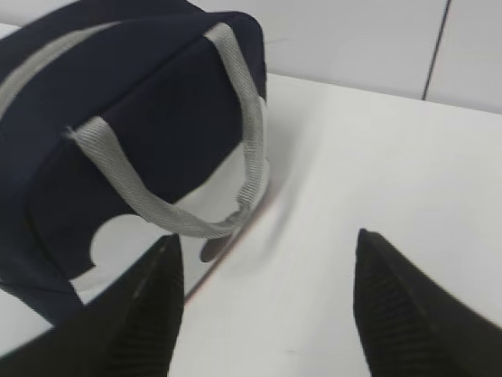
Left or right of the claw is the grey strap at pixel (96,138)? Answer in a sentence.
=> Relative to the gripper, the grey strap at pixel (96,138) is on the left.
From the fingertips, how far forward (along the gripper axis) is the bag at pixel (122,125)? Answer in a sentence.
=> Depth-wise, along the approach, the bag at pixel (122,125) lies in front of the fingers by 13.6cm.
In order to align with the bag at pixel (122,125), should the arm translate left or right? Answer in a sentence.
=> In this image, the bag at pixel (122,125) sits on the gripper's left.
